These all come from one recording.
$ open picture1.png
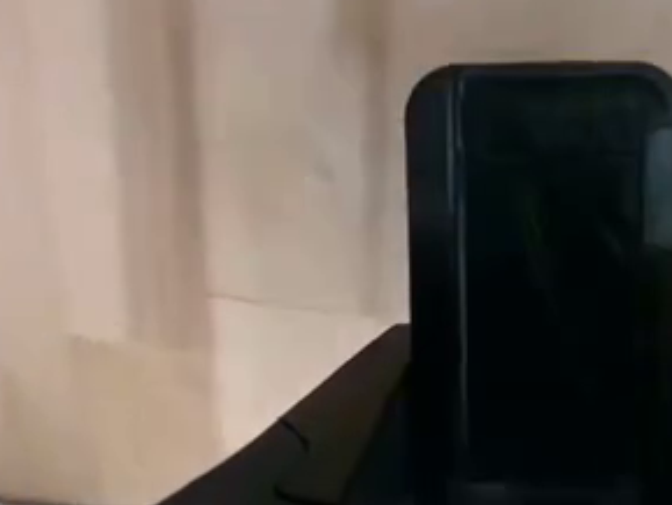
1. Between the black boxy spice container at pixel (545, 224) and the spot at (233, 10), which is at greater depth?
The spot at (233, 10).
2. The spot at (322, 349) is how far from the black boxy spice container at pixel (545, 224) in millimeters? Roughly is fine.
About 142 millimeters.
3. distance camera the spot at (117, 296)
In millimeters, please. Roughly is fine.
About 227 millimeters.
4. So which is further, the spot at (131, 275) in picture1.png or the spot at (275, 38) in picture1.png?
The spot at (131, 275) in picture1.png.
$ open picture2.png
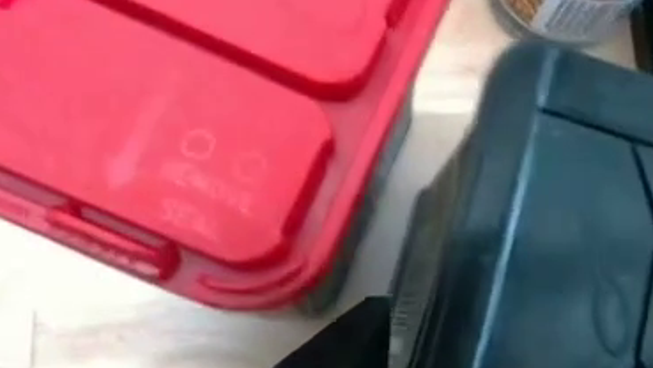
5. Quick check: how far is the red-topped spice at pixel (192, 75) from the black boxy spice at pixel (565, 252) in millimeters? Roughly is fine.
About 48 millimeters.
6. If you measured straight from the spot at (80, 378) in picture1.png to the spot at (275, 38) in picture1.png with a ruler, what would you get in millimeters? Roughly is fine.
About 127 millimeters.
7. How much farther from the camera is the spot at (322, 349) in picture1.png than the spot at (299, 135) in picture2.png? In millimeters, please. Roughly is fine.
151 millimeters.
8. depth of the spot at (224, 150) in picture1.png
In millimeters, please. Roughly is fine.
About 196 millimeters.
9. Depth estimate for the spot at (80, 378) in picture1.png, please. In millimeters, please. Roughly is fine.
About 245 millimeters.
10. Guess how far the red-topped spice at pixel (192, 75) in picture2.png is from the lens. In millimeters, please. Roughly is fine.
About 68 millimeters.
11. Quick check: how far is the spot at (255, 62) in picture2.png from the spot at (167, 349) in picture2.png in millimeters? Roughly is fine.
About 92 millimeters.
